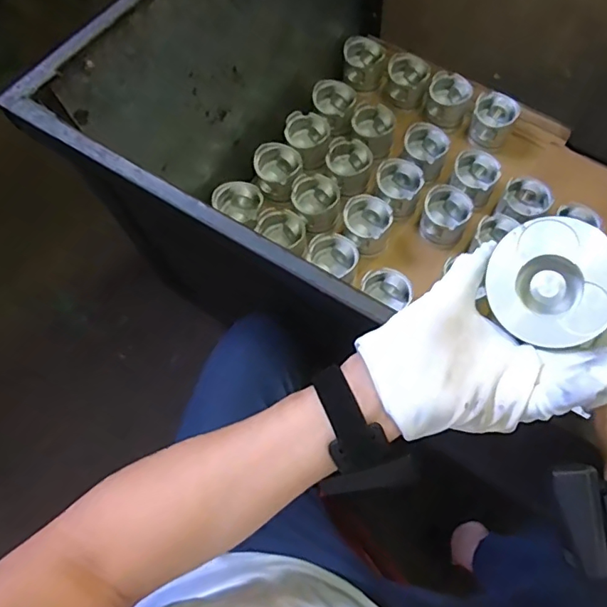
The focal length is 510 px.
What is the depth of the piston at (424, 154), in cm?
106.8
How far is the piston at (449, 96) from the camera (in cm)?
111.9
